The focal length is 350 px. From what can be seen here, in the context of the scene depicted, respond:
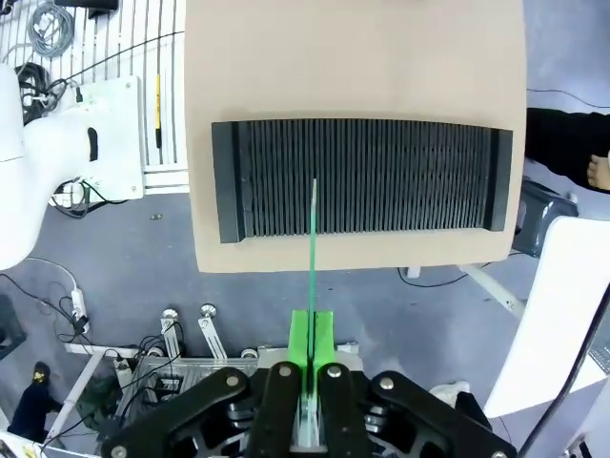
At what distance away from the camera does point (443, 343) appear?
1.770 metres

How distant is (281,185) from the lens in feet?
1.661

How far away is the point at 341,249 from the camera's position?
0.571m

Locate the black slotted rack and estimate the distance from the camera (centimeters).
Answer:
(382, 177), 51.8 centimeters

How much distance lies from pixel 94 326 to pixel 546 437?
3.653m

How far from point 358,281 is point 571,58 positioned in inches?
68.66

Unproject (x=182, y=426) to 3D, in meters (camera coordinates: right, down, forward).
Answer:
(-0.033, 0.051, 0.079)

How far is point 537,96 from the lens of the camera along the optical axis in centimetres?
133.8

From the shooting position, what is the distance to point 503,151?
1.619ft

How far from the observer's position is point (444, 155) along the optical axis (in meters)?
0.513

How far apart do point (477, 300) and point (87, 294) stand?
2.101 meters

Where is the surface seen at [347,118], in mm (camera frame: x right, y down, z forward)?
(63, -179, 484)

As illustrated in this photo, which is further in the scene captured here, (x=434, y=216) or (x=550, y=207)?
(x=550, y=207)

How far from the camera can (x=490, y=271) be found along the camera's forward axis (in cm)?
162.9

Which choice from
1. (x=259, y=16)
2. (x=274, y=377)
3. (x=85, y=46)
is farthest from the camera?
(x=85, y=46)

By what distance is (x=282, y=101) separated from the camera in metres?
0.488

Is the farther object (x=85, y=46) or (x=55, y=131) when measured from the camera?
(x=85, y=46)

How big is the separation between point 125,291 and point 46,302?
575 mm
